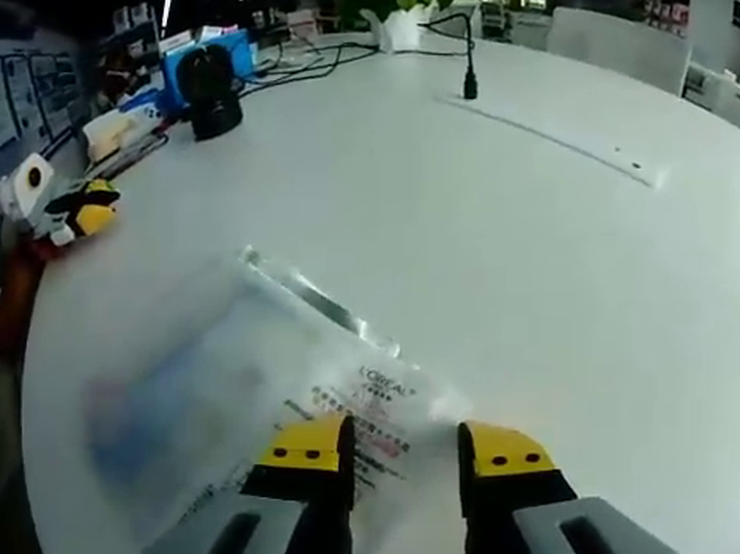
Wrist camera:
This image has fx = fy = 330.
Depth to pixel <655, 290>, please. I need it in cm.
13.5 cm.
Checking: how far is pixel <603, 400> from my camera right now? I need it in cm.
10.8 cm.
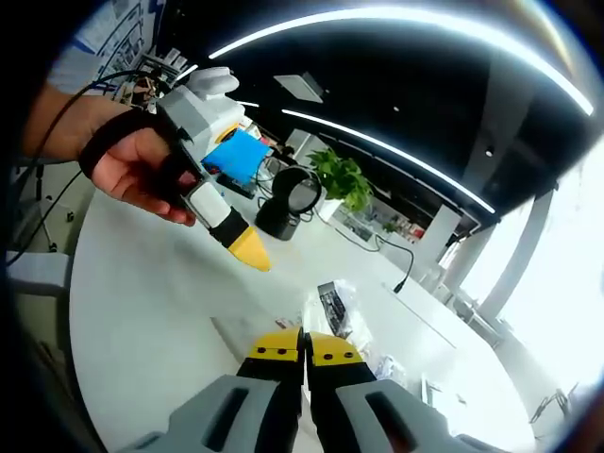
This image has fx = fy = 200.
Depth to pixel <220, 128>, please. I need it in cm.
13.5 cm.
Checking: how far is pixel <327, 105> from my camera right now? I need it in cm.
368.3 cm.
